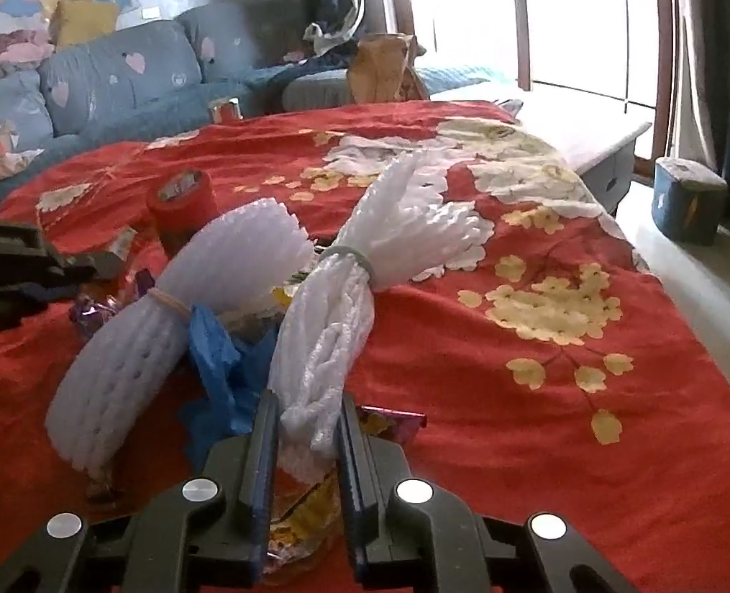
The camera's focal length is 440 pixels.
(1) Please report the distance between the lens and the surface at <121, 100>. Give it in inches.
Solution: 79.7 inches
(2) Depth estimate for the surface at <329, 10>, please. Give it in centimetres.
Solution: 220.3 centimetres
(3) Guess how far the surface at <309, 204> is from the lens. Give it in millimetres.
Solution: 367 millimetres
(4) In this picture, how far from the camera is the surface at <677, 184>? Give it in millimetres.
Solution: 1266 millimetres
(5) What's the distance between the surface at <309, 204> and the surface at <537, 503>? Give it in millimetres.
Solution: 292 millimetres
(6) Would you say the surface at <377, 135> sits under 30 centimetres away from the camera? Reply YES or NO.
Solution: NO
